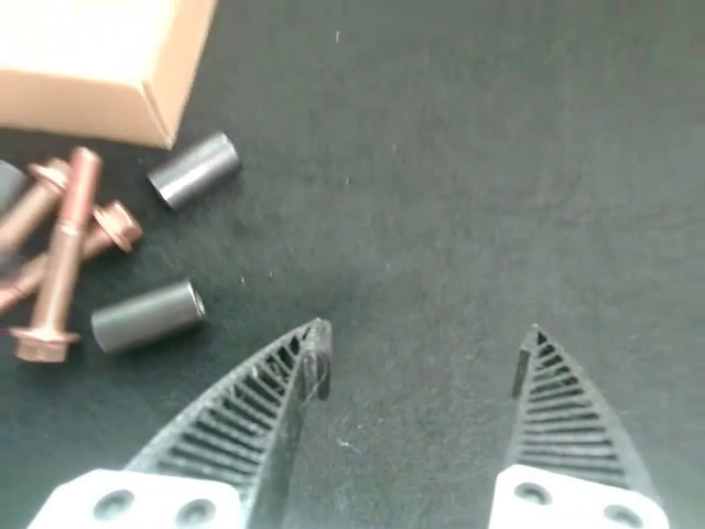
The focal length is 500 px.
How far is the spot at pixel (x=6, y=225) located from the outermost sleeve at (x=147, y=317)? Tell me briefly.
Straight line: 69mm.

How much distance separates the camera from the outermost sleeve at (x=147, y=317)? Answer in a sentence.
I'd say 173mm.

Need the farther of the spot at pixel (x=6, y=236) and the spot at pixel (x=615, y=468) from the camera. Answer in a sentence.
The spot at pixel (x=6, y=236) is deeper.

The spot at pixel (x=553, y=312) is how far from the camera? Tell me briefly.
Approximately 203mm.

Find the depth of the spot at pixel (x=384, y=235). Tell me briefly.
Around 208mm.

